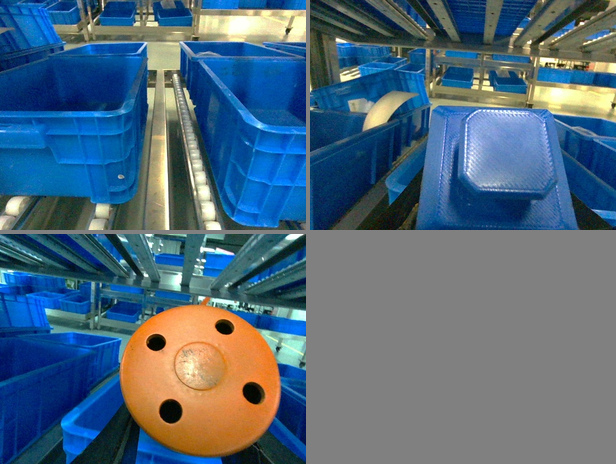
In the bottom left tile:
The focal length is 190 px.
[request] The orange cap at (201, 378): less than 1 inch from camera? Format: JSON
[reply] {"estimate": false}
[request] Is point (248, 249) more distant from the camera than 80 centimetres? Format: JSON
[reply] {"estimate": false}
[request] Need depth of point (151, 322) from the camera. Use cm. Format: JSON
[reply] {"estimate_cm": 6.7}
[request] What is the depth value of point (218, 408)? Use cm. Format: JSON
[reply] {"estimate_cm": 6.3}
